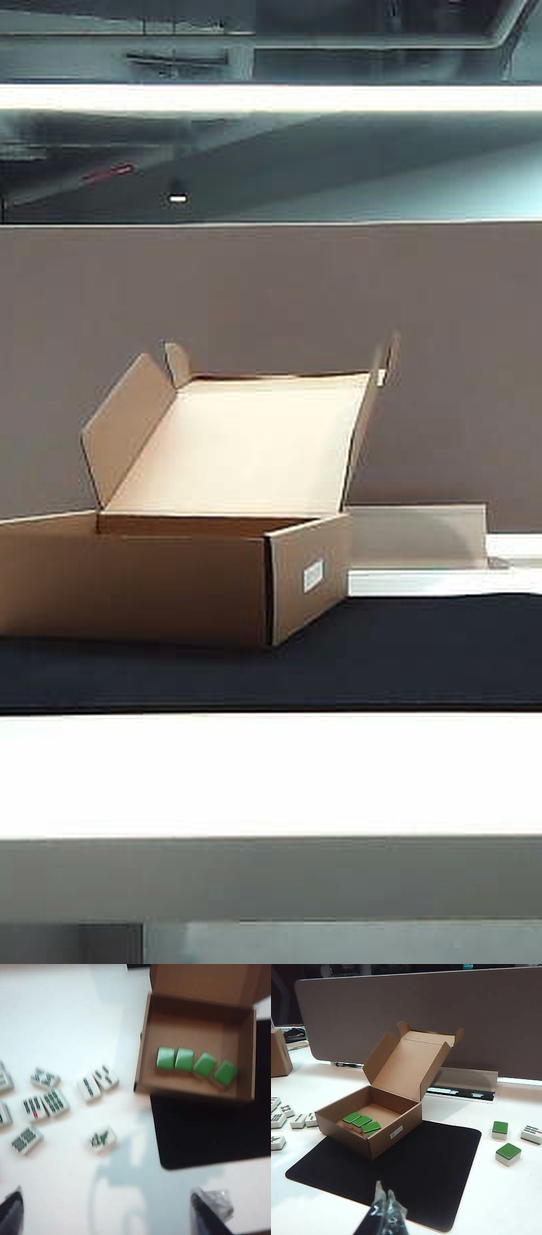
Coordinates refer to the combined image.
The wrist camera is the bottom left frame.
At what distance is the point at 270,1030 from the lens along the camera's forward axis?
1.788ft

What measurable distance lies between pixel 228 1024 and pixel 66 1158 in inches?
16.41

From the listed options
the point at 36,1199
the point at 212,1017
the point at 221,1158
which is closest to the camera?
the point at 36,1199

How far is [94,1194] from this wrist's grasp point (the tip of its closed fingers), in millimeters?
367

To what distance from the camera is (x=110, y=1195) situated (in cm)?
43.6

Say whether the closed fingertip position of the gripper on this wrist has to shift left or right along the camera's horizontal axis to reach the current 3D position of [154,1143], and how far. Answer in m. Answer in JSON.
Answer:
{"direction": "right", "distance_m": 0.044}

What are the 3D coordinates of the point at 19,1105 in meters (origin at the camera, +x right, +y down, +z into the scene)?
(-0.215, 0.011, 0.470)

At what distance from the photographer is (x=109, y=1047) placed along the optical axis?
514mm

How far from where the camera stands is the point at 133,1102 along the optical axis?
48.5cm

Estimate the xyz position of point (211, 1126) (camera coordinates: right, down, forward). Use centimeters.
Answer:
(14.1, 5.1, 47.9)

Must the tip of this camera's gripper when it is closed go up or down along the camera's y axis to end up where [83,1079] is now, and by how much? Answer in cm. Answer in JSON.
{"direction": "up", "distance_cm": 7.4}

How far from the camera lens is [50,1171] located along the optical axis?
44.1cm

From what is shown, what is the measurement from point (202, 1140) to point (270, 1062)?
0.22 meters

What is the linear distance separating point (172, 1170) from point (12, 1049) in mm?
384

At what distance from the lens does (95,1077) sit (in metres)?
0.47

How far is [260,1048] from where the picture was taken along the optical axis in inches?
20.93

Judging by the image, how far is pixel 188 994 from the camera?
48.8cm

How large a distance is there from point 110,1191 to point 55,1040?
1.011 ft

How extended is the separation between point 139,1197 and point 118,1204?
0.04 metres

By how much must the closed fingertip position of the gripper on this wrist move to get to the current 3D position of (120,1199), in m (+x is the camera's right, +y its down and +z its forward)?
(-0.013, 0.131, 0.341)

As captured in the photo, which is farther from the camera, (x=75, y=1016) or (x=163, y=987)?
(x=75, y=1016)

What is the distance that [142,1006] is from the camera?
1.793 feet

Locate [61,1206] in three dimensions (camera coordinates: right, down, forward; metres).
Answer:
(-0.124, 0.178, 0.427)

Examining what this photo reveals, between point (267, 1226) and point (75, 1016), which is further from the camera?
point (75, 1016)

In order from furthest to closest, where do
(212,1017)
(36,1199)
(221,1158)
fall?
(212,1017), (221,1158), (36,1199)

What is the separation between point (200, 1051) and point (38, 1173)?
15.00 inches

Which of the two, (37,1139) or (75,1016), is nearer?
(37,1139)
